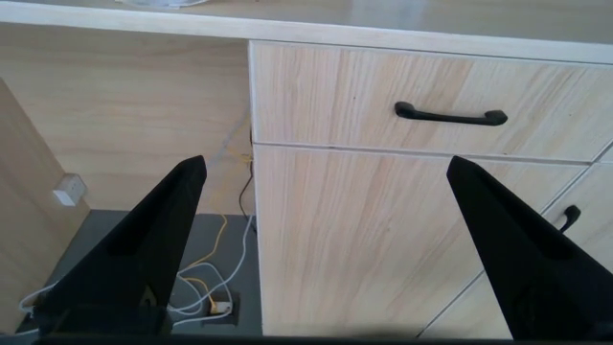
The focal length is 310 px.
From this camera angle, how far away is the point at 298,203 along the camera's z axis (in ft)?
1.612

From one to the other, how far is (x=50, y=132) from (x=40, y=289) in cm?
50.6

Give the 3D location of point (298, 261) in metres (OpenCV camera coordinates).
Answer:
(-0.013, 0.151, 0.597)

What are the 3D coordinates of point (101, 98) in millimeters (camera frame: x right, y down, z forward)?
(-565, -232, 863)

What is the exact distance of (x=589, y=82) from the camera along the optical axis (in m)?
0.342

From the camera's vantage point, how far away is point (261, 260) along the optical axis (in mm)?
588

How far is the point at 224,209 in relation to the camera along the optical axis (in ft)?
3.960

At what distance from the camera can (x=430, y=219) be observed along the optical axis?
20.41 inches

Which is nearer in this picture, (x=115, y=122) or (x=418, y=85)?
(x=418, y=85)

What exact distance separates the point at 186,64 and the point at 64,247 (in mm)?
808

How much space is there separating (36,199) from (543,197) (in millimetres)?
1288

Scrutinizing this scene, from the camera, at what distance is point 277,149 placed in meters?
0.407

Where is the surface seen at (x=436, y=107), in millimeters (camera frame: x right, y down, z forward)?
(151, -85, 360)

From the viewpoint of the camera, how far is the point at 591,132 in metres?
0.402

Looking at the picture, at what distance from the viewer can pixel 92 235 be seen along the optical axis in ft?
3.701

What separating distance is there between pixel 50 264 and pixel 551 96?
4.486 feet

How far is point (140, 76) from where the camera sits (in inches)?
31.98

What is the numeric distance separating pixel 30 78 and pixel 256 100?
0.844 m

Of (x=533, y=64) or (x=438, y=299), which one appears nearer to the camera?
(x=533, y=64)

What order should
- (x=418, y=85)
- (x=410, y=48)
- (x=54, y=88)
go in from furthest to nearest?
1. (x=54, y=88)
2. (x=418, y=85)
3. (x=410, y=48)

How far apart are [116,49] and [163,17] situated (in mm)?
623

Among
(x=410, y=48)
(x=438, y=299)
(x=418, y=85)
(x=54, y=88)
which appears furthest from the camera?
(x=54, y=88)

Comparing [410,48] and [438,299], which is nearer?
[410,48]
